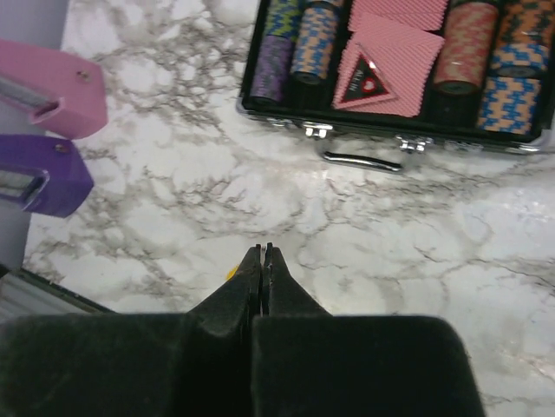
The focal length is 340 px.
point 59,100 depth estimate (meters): 0.474
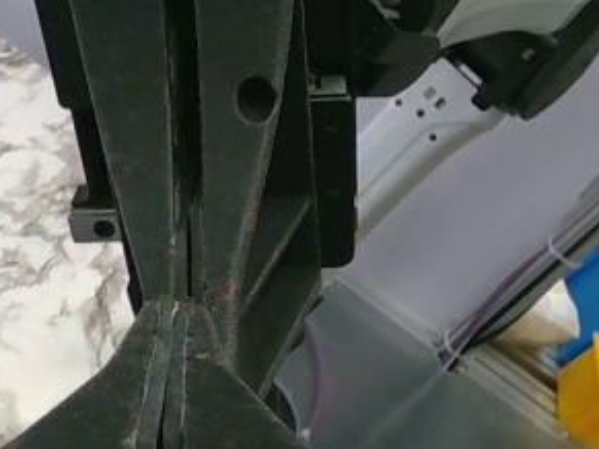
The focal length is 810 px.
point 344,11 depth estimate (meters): 0.198
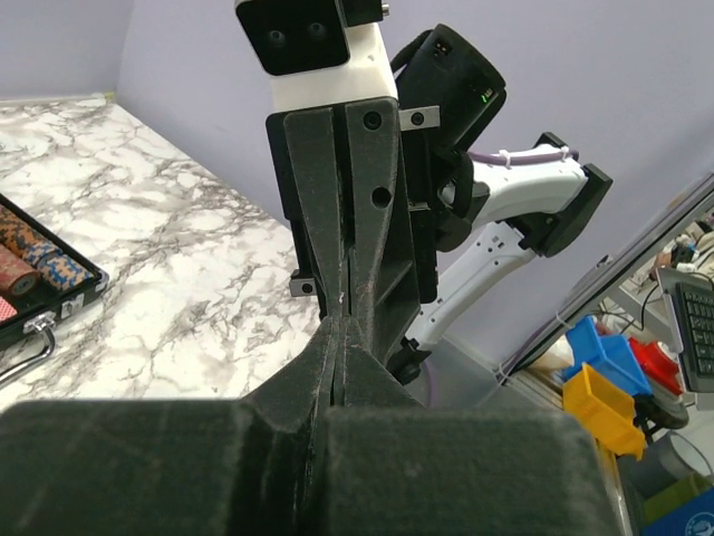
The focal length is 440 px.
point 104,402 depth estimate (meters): 0.034
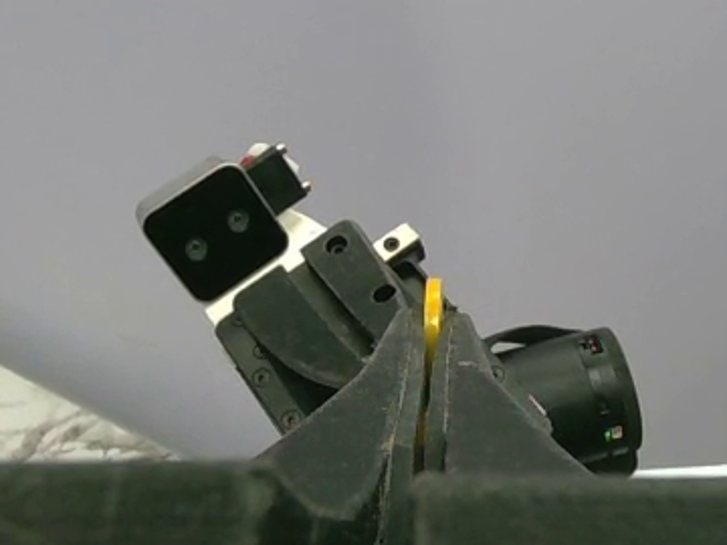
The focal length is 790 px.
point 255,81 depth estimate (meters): 0.739
